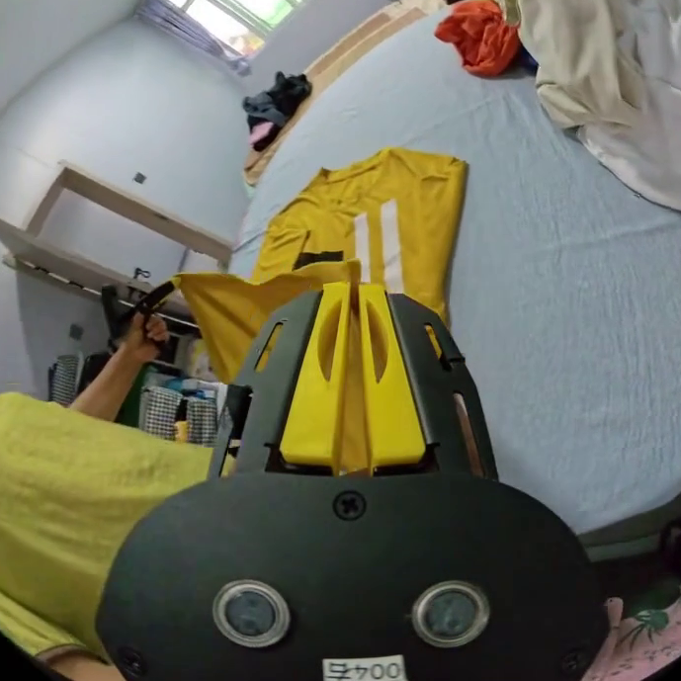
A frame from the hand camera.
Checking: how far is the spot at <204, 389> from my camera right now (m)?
1.771 meters

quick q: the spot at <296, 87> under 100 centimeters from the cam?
no

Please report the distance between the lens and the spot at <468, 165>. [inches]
15.5 inches

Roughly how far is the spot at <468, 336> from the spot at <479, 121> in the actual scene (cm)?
43.8 centimeters

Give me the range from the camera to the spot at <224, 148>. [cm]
310.0 centimeters

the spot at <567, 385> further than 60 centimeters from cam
no

